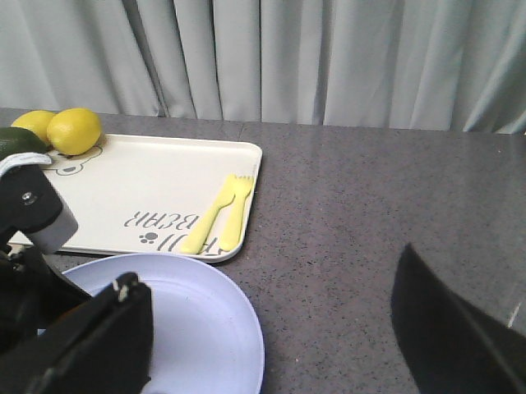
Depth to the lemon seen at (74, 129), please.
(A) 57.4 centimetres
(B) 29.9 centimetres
A
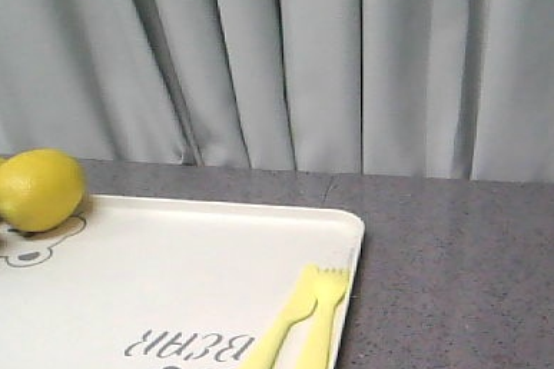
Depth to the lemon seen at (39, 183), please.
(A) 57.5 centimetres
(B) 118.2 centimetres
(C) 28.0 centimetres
A
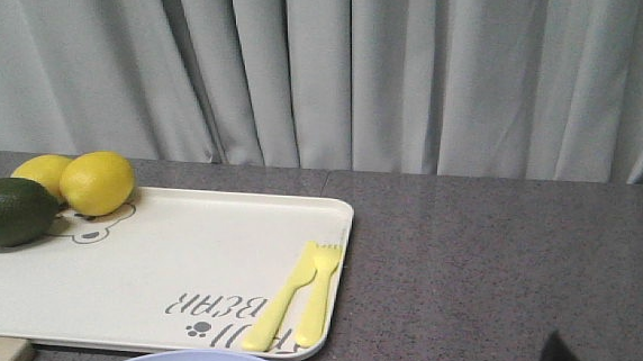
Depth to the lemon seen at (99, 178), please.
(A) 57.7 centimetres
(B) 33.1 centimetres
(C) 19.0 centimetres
A
